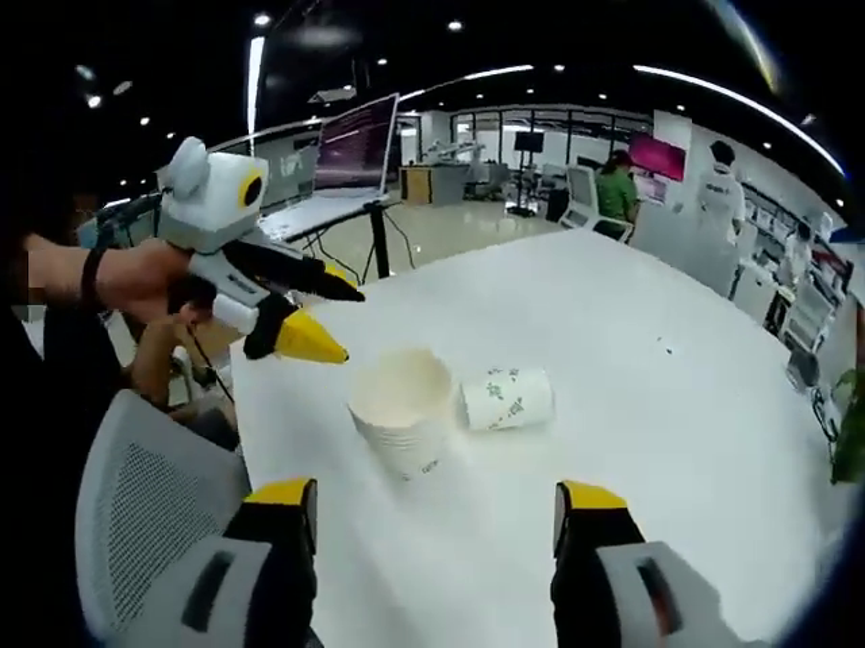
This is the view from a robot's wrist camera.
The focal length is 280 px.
Question: If the picture were reflected across its vertical centre line, is the paper cup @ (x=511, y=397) then to the right or left of the monitor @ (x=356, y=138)?
Answer: left

Question: If this picture were rotated 90 degrees clockwise, which of the monitor or the paper cup would be further left?
Answer: the paper cup

Question: In a horizontally flipped copy of this photo, which side of the paper cup would the monitor be on: right or left?
Answer: right

